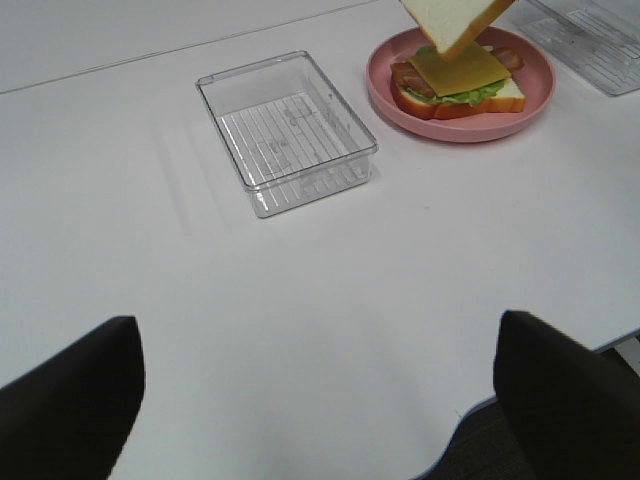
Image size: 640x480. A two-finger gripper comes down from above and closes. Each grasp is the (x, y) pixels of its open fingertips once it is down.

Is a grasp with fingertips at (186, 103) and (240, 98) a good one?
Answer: No

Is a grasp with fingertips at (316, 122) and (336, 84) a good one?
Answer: Yes

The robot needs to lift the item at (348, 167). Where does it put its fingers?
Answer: [[307, 113], [351, 100]]

